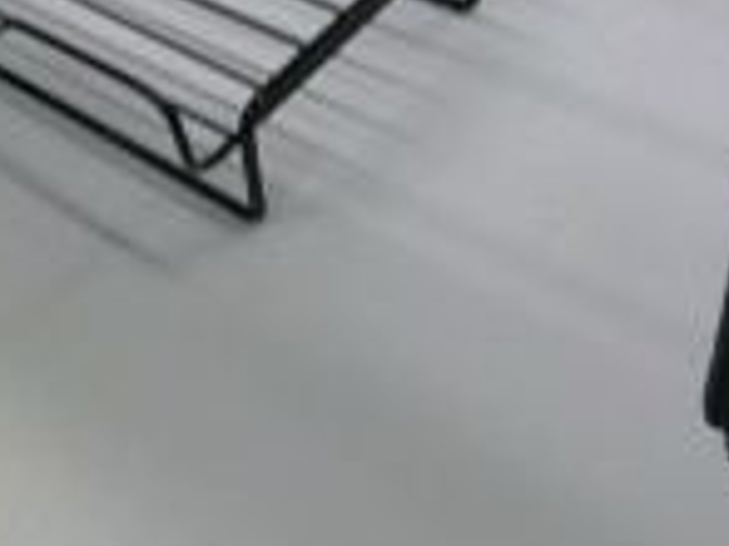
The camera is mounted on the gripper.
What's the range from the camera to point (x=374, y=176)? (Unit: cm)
30.4
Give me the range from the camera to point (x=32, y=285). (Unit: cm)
27.9
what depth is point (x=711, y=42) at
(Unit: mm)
335
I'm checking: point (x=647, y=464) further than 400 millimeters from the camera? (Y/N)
N
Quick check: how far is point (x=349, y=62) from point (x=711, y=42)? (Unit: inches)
4.0
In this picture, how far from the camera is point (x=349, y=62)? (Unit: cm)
33.4
